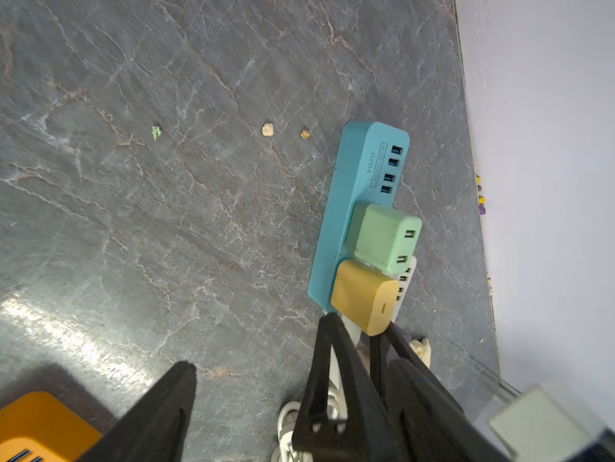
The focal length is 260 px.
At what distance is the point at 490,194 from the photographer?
378 mm

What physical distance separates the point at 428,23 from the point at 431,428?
0.963ft

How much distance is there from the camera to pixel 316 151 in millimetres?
221

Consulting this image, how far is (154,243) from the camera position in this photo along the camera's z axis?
0.174 m

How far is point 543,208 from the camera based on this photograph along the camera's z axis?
1.134ft

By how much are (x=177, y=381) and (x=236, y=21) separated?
190 mm

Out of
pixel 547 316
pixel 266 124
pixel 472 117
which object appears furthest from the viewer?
pixel 547 316

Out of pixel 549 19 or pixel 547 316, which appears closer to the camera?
pixel 549 19

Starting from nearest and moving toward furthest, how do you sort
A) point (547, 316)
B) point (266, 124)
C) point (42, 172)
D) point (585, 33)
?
point (42, 172) → point (266, 124) → point (585, 33) → point (547, 316)

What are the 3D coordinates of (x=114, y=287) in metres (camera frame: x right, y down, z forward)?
(-0.134, 0.037, 0.168)

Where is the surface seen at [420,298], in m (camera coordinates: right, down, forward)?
(0.155, 0.087, 0.376)

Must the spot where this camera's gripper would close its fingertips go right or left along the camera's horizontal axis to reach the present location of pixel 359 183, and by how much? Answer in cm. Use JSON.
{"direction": "right", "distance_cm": 5.0}

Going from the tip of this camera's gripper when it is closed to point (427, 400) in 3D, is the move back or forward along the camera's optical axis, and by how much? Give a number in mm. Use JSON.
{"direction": "back", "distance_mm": 21}

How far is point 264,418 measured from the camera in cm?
28.6

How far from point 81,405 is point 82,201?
0.147 m

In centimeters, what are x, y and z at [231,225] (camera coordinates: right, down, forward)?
(-6.1, -0.4, 20.0)

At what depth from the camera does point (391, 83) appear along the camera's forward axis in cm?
24.1

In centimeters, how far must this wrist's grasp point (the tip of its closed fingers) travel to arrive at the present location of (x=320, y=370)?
4.3

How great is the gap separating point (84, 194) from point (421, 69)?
11.52 inches

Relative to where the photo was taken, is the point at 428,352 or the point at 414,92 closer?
the point at 414,92

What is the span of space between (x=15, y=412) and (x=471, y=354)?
2.095 feet

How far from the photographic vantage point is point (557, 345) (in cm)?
48.9

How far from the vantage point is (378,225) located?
0.643 feet

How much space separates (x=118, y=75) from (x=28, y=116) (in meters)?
0.050

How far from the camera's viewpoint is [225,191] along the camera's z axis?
190 millimetres

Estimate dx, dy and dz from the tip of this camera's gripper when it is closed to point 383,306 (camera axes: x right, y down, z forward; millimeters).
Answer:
(64, 3, 104)

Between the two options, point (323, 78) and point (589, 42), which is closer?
point (323, 78)
